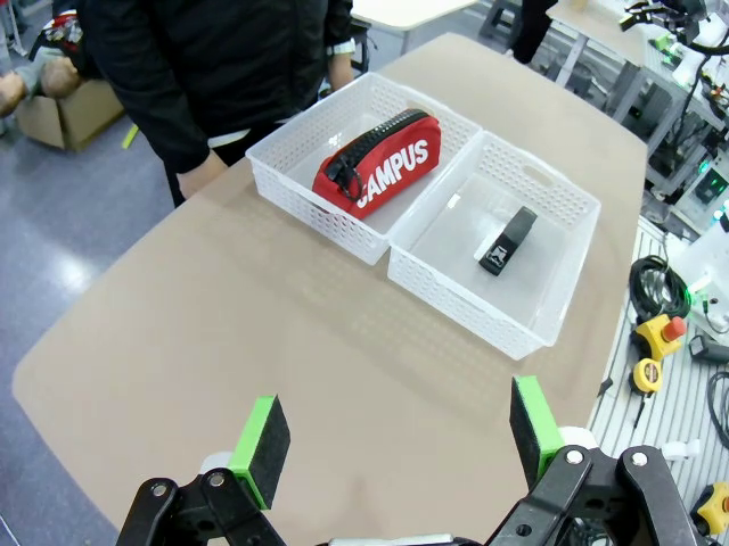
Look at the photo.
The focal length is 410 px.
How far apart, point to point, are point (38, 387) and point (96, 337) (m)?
0.100

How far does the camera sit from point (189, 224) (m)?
0.509

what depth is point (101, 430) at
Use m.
0.356

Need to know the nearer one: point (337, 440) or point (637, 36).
point (337, 440)

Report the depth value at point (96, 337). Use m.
0.408

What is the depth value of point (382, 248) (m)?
0.470

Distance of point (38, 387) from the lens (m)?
0.360

